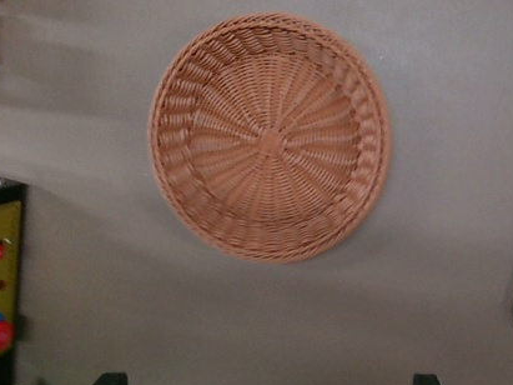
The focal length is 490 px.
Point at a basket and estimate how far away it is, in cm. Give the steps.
Position in the image: (270, 129)
Opposite edges: (269, 14), (269, 261)
Size in the image = 261 − 14 = 247 px
Real size ≈ 29.0 cm
Distance from the camera = focal length × real size ÷ size in the image = 490 × 29.0 ÷ 247 = 57.5 cm
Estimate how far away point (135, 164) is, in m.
0.658
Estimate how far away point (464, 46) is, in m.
0.582
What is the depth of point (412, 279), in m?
0.655
